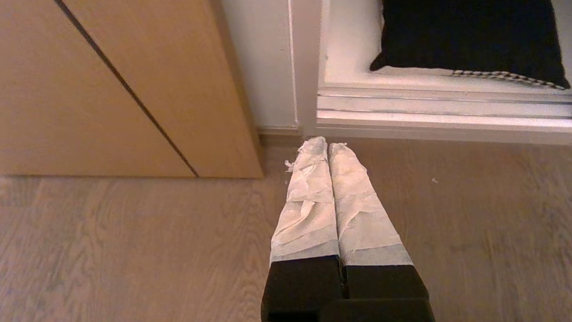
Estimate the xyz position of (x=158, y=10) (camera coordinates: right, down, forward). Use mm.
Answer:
(-133, -157, 335)

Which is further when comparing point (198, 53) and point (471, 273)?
point (471, 273)

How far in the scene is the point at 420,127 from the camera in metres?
0.76

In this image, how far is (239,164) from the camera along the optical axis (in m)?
0.69

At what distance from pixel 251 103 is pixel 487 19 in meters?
0.60

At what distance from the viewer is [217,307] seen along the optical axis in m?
0.65

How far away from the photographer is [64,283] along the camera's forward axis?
0.69 meters

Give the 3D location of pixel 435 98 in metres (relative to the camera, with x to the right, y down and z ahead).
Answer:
(0.364, -0.152, 0.766)

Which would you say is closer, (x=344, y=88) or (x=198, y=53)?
(x=198, y=53)

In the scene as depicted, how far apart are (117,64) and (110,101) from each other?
0.311ft

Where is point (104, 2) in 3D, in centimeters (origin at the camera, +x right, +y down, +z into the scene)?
(-18.5, -16.2, 32.9)

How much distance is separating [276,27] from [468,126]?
525 mm

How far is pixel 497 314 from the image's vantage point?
61.8 centimetres

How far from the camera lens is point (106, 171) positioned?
28.90 inches

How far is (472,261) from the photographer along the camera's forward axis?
0.66 metres

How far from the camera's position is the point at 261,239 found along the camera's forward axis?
2.324 feet

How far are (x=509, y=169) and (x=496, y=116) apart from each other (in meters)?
0.13

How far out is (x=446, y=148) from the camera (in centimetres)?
78.0

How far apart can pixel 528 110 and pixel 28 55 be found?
3.131 ft

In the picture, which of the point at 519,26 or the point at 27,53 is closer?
the point at 27,53

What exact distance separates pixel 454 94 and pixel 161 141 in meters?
0.68
